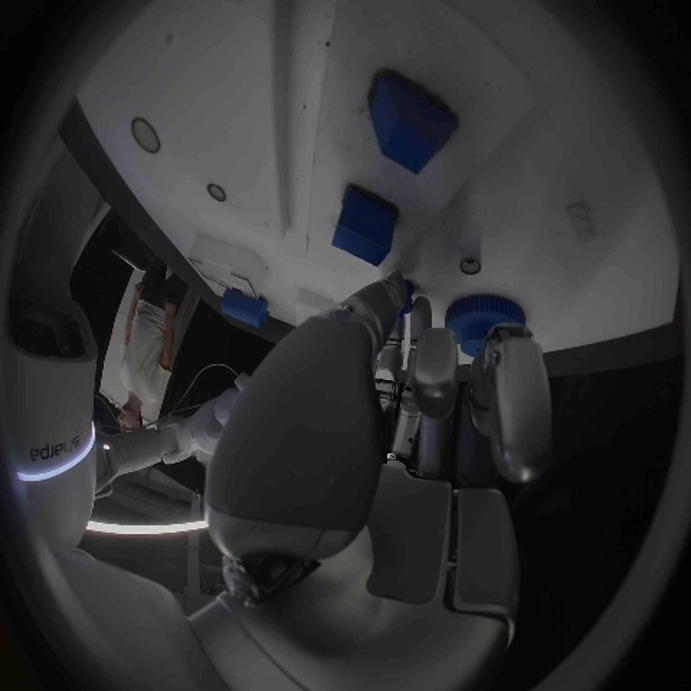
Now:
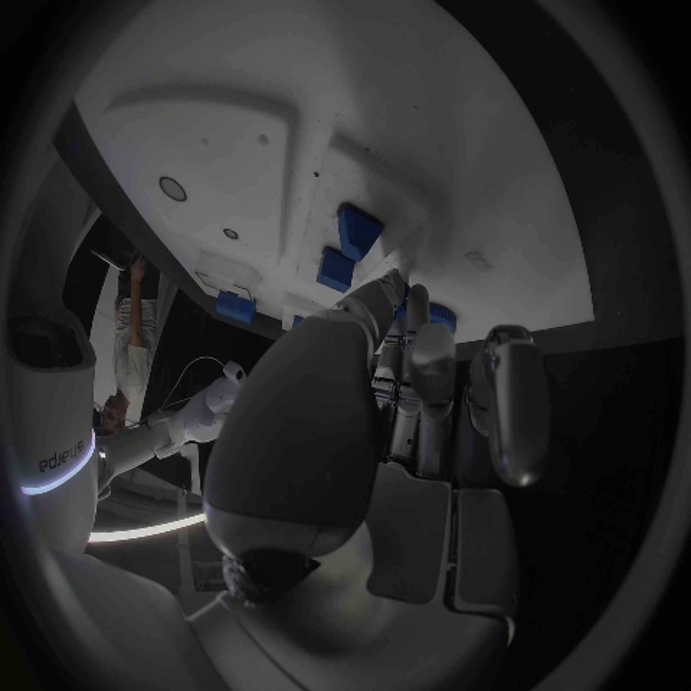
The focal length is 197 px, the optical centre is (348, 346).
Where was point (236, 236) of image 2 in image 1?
[224, 196]
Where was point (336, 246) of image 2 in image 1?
[363, 188]
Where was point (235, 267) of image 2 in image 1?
[234, 252]
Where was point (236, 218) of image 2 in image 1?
[220, 162]
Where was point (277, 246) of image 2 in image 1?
[276, 205]
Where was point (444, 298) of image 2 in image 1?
[511, 289]
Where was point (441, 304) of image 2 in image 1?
[505, 298]
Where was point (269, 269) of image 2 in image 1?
[275, 254]
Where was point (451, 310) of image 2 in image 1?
[516, 308]
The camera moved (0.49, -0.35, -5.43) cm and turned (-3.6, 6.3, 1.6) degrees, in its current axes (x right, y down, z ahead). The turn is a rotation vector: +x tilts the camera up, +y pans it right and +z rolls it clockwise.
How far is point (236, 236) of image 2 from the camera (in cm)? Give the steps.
Same point in image 1: (224, 196)
Lens distortion: too large to triangulate
Estimated depth ≈ 12.9 cm
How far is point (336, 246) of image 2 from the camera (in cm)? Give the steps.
Same point in image 1: (363, 188)
Lens distortion: too large to triangulate
Estimated depth ≈ 12.0 cm
